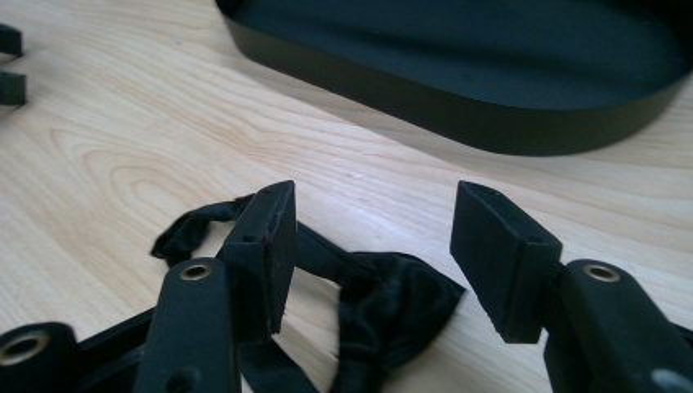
camera distance: the spot at (121, 120) less than the spot at (625, 357)? Return a boolean.

False

Which object has the greater depth, the spot at (93, 51) or the spot at (420, 274)? Reply in plain English.

The farther one is the spot at (93, 51).

What is the depth value of the spot at (252, 339)? [inches] Reply in plain English.

Estimated at 3 in.

Report the depth value at the spot at (334, 61). [inches] Reply in plain English.

It's 7 in away.

Along the viewing direction, how far away is the spot at (514, 364)? [inches] Reply in plain English.

5 in from the camera.

Please compute the straight-line distance between the spot at (121, 120) and the spot at (93, 51). [inches] Reply in plain English.

That's roughly 4 in.

From the spot at (514, 364), how far is the spot at (252, 339)? [inches] Reply in plain English.

My estimate is 4 in.

